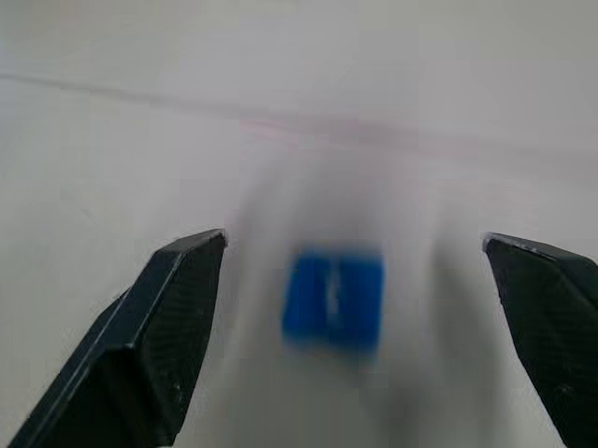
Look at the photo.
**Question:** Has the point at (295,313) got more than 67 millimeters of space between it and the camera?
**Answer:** yes

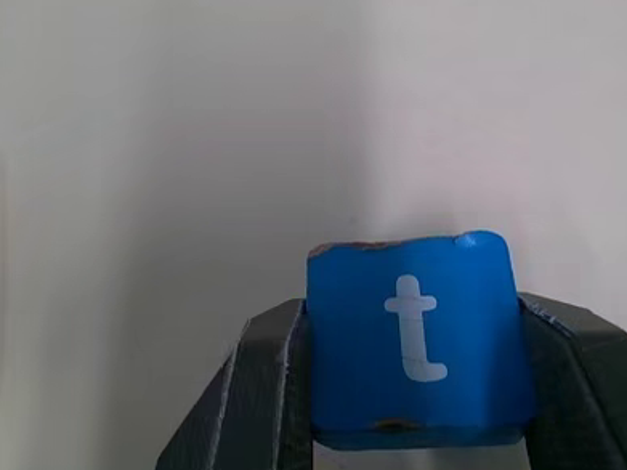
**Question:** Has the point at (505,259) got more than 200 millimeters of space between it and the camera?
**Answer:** no

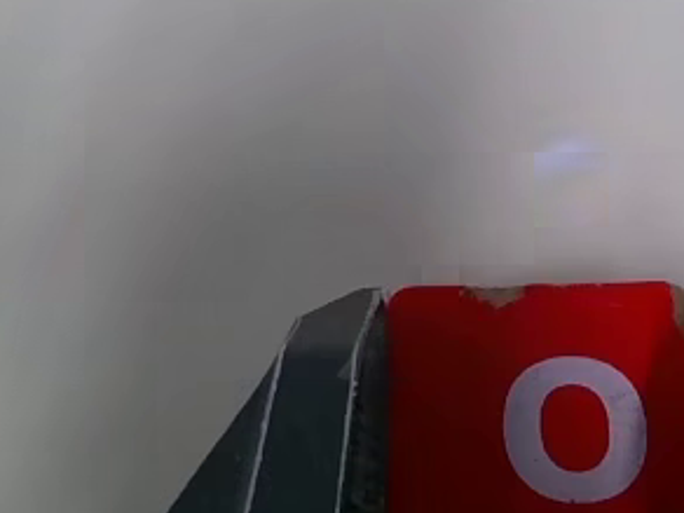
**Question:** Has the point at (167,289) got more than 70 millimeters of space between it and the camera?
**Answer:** yes

